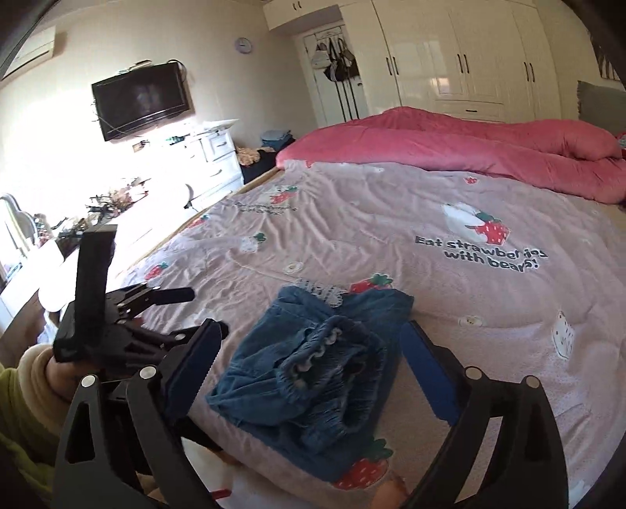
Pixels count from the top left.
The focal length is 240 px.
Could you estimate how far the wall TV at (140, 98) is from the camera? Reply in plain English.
Its depth is about 111.9 cm.

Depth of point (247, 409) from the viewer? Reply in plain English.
18.9 cm or so.

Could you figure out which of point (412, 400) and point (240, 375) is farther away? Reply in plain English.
The farther one is point (240, 375).

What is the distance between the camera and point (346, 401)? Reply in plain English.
Point (346, 401) sits about 18.4 cm away.

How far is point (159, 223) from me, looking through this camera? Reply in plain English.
I'd estimate 128.4 cm.

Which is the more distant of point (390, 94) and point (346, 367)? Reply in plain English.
Point (390, 94).

